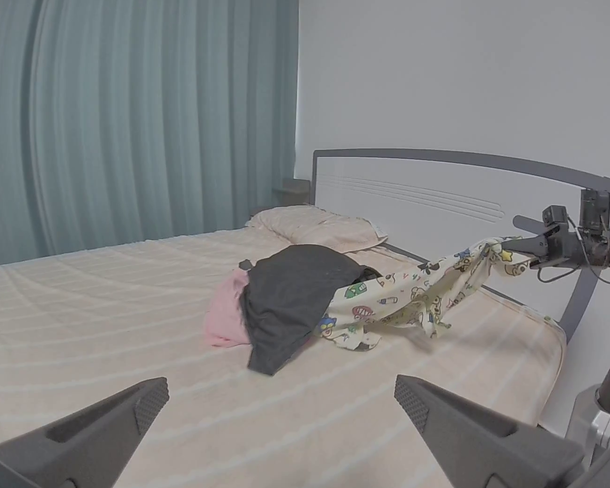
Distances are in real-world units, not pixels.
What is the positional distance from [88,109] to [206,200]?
93.3cm

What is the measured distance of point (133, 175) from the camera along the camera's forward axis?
1210 millimetres

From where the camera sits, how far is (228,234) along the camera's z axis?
4.114ft

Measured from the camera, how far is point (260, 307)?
0.493m

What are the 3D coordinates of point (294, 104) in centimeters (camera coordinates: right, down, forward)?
(-5.9, -102.6, 166.1)

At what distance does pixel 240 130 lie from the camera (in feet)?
5.027

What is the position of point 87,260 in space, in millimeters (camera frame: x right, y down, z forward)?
(-956, 59, 824)

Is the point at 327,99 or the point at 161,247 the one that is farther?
the point at 327,99

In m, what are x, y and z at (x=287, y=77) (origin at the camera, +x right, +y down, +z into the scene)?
(-0.106, -1.210, 1.580)

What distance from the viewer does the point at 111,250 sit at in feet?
3.120

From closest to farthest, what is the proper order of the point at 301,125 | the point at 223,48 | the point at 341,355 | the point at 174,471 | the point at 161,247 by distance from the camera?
1. the point at 174,471
2. the point at 341,355
3. the point at 161,247
4. the point at 223,48
5. the point at 301,125

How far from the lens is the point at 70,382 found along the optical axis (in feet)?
0.963

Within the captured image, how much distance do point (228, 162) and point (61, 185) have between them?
3.475 ft

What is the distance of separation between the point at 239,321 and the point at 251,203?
139.4 cm

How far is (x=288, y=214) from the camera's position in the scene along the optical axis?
130.7cm

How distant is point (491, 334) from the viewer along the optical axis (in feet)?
1.766

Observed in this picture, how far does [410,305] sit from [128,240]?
5.098 feet

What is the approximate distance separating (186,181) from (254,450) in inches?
58.70

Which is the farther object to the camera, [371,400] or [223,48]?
[223,48]

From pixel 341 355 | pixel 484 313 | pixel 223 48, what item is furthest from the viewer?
pixel 223 48

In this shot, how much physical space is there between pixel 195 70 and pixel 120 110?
50.9 cm

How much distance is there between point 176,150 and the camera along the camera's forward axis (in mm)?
1327

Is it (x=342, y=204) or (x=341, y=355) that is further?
(x=342, y=204)
